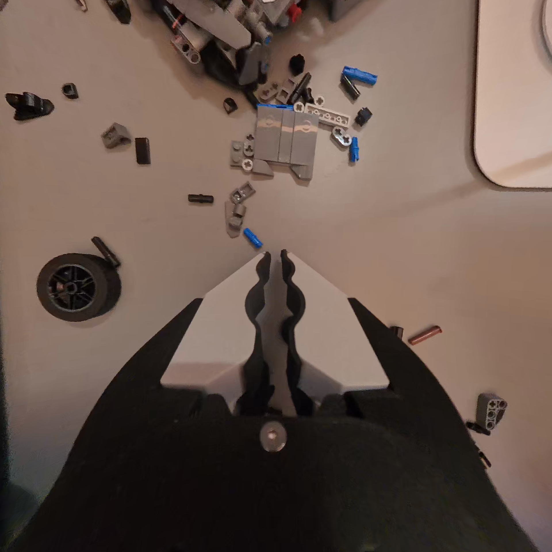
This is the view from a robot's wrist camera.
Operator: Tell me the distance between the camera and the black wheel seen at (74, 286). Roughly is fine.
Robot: ~14 cm.
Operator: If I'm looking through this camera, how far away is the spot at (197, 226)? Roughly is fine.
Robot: ~16 cm.
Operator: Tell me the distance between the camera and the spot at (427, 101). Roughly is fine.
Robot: ~16 cm.
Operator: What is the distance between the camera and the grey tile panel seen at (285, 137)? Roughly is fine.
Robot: ~15 cm.
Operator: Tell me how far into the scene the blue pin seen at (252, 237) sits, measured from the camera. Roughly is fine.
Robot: ~16 cm.
